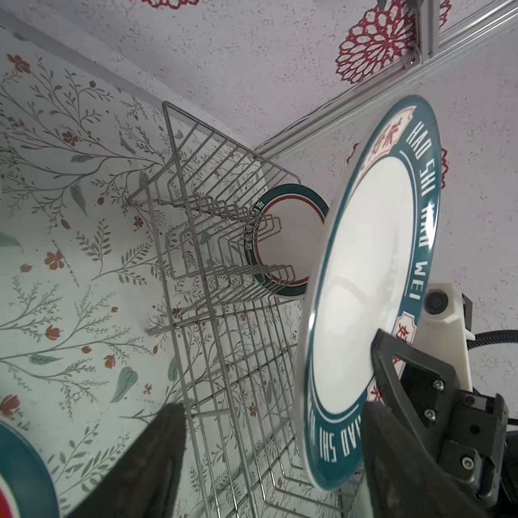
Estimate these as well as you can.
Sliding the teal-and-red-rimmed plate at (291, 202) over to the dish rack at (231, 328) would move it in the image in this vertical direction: down.
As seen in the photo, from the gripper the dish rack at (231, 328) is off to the left.
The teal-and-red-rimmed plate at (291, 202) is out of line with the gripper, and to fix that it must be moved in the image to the left.
